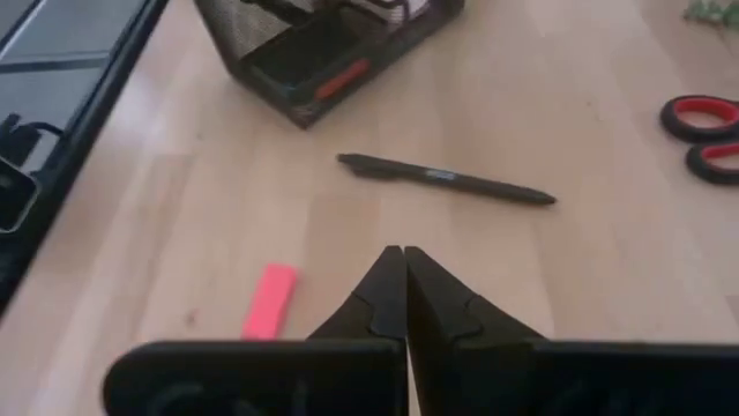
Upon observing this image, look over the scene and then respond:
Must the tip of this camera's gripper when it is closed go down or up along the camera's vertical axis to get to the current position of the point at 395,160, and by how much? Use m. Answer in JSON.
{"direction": "up", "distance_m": 0.052}

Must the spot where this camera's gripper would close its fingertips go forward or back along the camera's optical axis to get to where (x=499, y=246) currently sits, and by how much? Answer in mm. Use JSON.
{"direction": "forward", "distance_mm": 118}

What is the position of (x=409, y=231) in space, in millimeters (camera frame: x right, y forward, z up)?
(26, 237, -16)

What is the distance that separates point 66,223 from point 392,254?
0.28 metres

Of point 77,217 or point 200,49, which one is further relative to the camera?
point 200,49

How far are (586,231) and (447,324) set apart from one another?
203 mm

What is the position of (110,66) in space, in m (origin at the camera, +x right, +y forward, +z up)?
(-0.244, 0.349, 0.133)

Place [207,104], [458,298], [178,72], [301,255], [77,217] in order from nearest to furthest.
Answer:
1. [458,298]
2. [301,255]
3. [77,217]
4. [207,104]
5. [178,72]

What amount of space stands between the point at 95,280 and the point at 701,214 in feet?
1.25

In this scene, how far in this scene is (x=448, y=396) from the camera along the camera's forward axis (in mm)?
65

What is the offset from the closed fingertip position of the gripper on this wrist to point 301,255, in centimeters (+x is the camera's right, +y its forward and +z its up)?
(-5.2, 12.5, -1.2)

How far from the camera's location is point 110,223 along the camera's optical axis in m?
0.26

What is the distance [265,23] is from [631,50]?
0.30 metres

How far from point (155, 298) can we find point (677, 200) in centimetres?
33.1

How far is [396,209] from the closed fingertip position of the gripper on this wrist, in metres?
0.14

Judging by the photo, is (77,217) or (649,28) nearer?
(77,217)

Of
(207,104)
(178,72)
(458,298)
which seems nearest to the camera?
(458,298)

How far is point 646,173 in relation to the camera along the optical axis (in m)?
0.25

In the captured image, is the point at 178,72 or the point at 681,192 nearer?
the point at 681,192

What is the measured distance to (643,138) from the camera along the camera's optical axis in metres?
0.26

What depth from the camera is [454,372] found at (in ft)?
0.20

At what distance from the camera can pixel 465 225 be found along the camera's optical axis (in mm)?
236

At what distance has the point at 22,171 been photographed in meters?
0.25

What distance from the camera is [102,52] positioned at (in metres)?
0.36

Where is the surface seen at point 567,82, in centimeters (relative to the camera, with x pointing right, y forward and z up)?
(15.9, 29.6, 9.9)

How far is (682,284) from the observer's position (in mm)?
206

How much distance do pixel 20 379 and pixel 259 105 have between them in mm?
232
